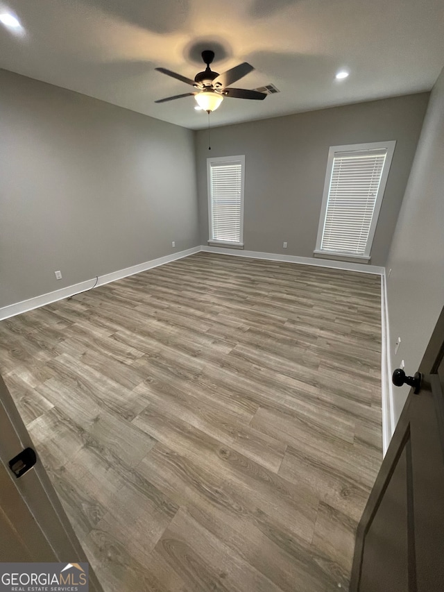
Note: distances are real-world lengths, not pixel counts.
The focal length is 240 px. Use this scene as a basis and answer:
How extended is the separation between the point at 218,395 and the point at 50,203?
3328 millimetres

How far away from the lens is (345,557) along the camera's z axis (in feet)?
3.30

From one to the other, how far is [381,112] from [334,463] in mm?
4707

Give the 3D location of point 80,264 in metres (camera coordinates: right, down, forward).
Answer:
(-2.19, -0.48, 3.69)

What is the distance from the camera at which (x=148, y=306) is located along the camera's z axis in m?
3.26

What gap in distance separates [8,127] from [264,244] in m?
4.29

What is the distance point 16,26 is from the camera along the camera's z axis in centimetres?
188

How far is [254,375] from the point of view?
6.64 ft

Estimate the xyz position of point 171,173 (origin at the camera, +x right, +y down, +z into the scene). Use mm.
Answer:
(-1039, -2521, 4914)

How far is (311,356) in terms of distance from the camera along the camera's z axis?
7.42 ft

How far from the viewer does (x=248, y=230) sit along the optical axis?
17.5ft

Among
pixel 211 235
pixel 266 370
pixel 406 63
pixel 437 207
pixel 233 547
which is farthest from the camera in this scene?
pixel 211 235

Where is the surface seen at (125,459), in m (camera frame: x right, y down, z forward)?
(-0.57, 0.96, 1.40)

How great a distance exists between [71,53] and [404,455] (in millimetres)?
3692

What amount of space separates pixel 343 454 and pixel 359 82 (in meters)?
4.00

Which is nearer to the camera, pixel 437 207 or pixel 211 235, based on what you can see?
pixel 437 207

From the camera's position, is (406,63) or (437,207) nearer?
(437,207)

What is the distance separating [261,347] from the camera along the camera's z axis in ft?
7.84

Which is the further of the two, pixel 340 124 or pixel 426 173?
pixel 340 124

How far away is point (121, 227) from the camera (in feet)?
13.7

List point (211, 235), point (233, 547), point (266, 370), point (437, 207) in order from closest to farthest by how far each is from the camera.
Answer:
point (233, 547), point (437, 207), point (266, 370), point (211, 235)

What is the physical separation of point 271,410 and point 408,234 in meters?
2.22

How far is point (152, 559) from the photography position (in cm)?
100
